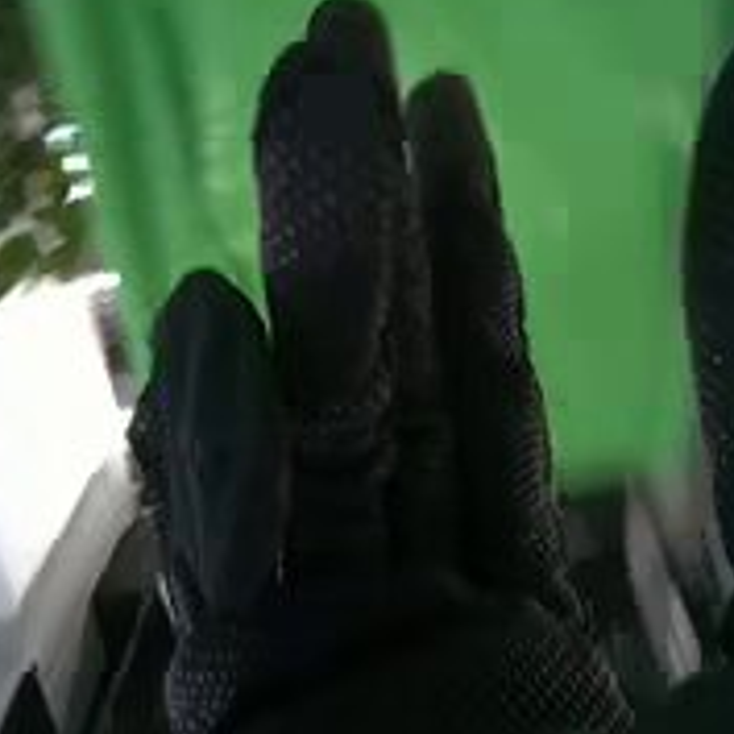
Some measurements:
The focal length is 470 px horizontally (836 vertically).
Does the camera see pixel column 51, row 599 at a greater distance than pixel column 528, row 188? (Y/N)
=> Y
Where along the depth axis is pixel column 159, row 26, counting from the camera? I need it in meters. Round it.
=> 1.1
Which is closest to the camera between pixel column 35, row 275 and pixel column 226, row 2?
=> pixel column 226, row 2
Depth to pixel column 14, row 267, please. I need it in meters. Round it.
=> 2.5
please estimate depth for pixel column 51, row 325
I need it in meters. Round it.
=> 2.9
Distance between pixel column 14, row 267 and pixel column 528, row 188 please
I need it in meters. Round it.
=> 2.6
how far pixel column 51, row 599 from pixel column 226, row 2
I need it in meters. Round it.
=> 2.6
